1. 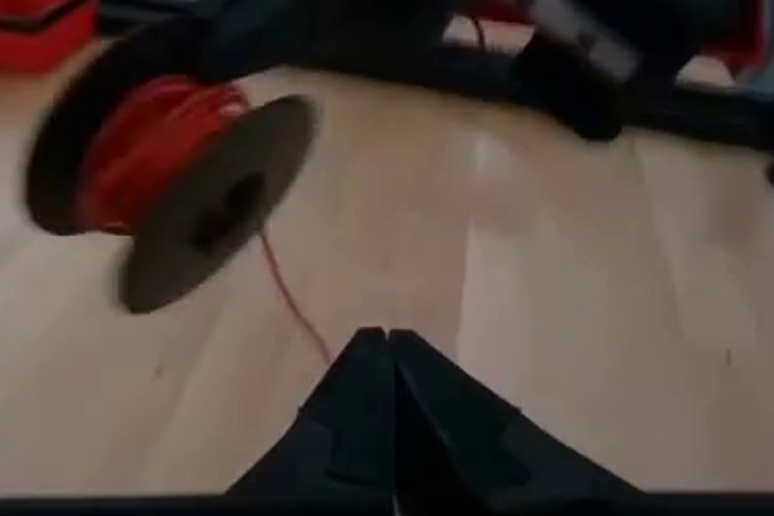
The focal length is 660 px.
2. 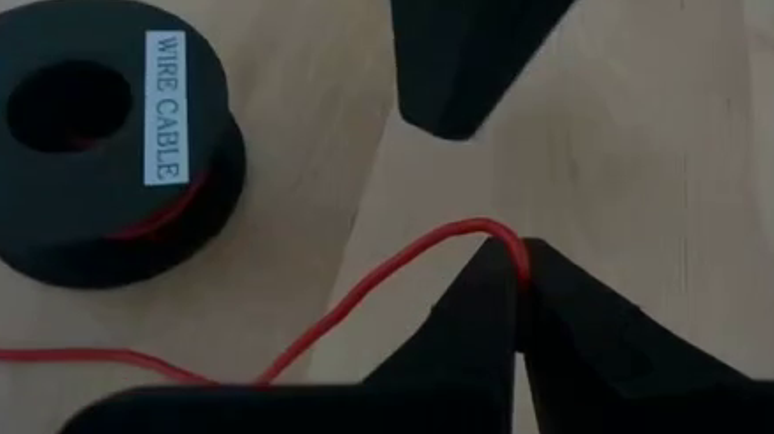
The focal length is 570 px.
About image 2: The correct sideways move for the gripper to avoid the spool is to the right.
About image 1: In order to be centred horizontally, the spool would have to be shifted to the right.
